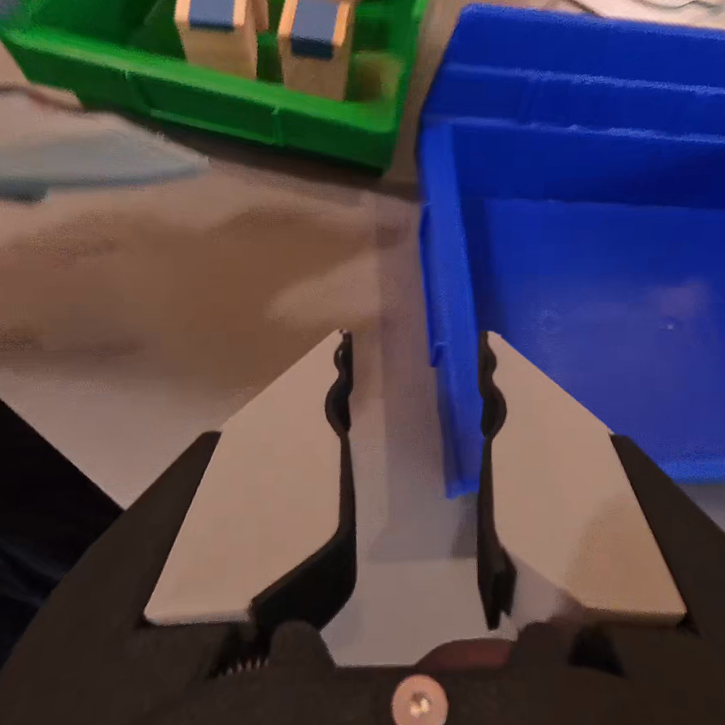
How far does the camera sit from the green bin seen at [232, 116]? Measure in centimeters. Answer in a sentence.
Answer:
Relative to the camera, the green bin seen at [232, 116] sits at a depth of 27.2cm.
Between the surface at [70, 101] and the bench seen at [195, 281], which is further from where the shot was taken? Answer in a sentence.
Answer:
Of the bench seen at [195, 281] and the surface at [70, 101], the more distant from the viewpoint is the surface at [70, 101].
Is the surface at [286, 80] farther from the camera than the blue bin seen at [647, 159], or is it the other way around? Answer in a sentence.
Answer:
Of the surface at [286, 80] and the blue bin seen at [647, 159], the more distant from the viewpoint is the surface at [286, 80].
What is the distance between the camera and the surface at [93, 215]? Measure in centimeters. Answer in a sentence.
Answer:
Looking through the camera, the surface at [93, 215] is about 28.5cm away.
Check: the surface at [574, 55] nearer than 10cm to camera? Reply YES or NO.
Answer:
NO
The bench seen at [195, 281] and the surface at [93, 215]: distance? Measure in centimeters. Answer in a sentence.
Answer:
From the bench seen at [195, 281] to the surface at [93, 215] it is 7.2cm.
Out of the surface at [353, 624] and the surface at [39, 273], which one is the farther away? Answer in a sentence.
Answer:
As for the surface at [353, 624] and the surface at [39, 273], the farther away is the surface at [39, 273].
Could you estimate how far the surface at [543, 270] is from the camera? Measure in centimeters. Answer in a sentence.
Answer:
From where the picture was taken, the surface at [543, 270] is about 27.8cm away.
